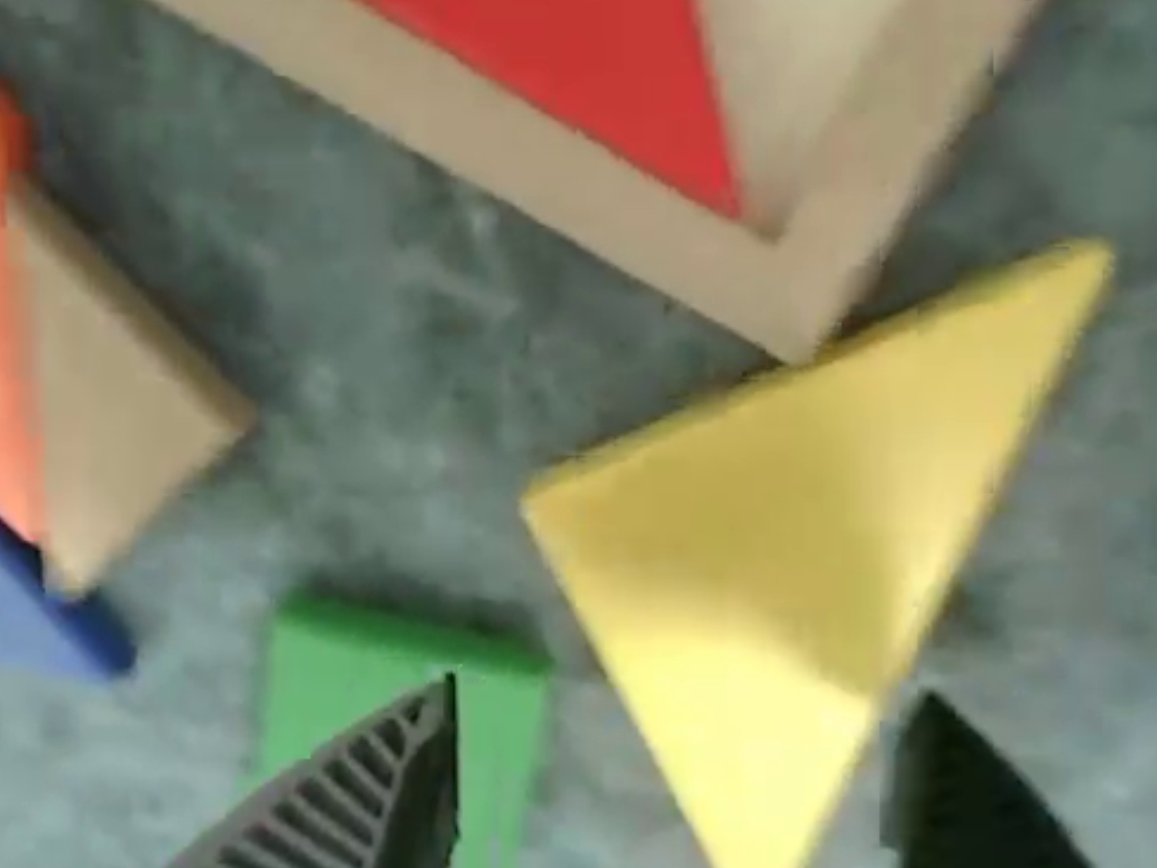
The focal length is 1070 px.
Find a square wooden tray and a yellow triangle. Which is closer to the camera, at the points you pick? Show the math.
Square wooden tray: at (852, 67), depth ≈ 10.6 cm
Yellow triangle: at (757, 553), depth ≈ 12.6 cm
Comparison: 10.6 < 12.6
Closer: square wooden tray
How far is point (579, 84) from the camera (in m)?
0.106
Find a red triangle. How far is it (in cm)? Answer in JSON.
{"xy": [593, 43], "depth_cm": 10.4}
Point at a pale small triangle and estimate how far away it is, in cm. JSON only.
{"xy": [136, 411], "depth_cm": 12.3}
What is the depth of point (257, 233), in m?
0.123
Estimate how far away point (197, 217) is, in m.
0.123
